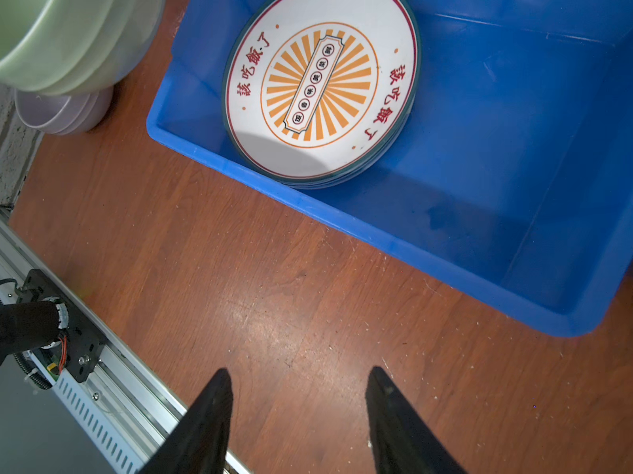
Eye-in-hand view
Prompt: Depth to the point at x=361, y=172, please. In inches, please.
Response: approx. 10.6 inches

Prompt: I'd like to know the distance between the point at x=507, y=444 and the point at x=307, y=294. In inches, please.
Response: approx. 8.2 inches

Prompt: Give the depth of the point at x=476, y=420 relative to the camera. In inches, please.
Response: approx. 9.7 inches

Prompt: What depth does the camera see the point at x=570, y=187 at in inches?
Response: approx. 8.3 inches

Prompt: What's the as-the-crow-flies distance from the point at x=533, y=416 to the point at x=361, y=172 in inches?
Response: approx. 9.6 inches

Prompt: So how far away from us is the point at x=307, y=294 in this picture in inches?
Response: approx. 11.7 inches

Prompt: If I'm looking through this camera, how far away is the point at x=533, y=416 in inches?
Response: approx. 9.3 inches

